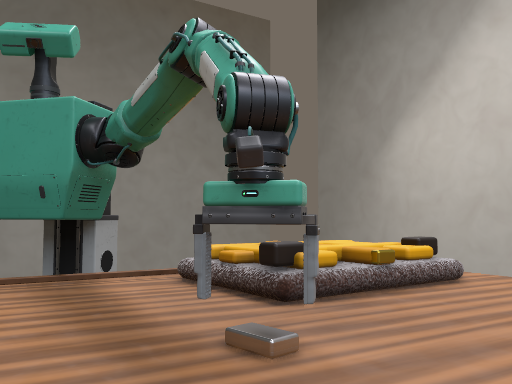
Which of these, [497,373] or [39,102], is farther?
[39,102]

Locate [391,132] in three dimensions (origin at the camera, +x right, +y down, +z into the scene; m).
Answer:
(1.737, -0.763, 5.855)

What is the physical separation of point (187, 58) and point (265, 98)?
1.077 feet

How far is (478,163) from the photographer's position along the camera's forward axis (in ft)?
15.791

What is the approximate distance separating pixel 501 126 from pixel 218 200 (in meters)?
4.867

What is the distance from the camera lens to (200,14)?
26.475ft

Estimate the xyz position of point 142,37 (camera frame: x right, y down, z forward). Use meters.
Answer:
(-1.865, -2.538, 7.503)

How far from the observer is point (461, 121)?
500.0cm

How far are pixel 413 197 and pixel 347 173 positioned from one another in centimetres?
122.1

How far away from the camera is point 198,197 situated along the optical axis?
7875mm

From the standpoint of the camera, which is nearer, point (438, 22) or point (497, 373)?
point (497, 373)

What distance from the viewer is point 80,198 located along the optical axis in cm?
115.8

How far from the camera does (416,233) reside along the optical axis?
547.0cm

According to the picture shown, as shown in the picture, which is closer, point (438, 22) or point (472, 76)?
point (472, 76)

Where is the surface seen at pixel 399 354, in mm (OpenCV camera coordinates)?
(137, 155, 436)

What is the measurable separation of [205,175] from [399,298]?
732.1cm

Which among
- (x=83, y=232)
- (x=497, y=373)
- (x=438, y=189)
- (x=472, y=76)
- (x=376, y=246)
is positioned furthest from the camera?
(x=438, y=189)

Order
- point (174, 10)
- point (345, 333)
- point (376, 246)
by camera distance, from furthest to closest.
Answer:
1. point (174, 10)
2. point (376, 246)
3. point (345, 333)

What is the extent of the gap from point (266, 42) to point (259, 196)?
28.743 ft

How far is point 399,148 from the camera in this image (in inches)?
225.76

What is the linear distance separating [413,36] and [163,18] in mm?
4205

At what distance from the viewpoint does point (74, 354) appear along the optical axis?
435 millimetres

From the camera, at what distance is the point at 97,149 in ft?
3.615
